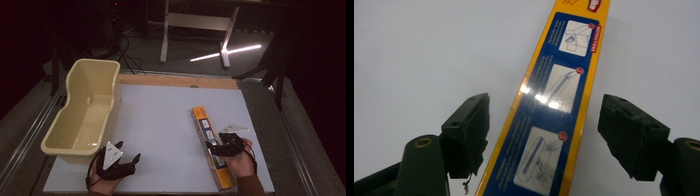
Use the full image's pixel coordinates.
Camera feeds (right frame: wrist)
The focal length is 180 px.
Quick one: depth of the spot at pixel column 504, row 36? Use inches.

8.9 in

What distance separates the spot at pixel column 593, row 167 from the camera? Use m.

0.161 m

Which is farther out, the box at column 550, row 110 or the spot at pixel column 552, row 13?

The spot at pixel column 552, row 13

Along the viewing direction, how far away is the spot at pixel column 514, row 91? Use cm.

19.3 cm

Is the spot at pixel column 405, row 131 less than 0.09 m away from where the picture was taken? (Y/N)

N

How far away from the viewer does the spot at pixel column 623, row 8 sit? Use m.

0.246 m

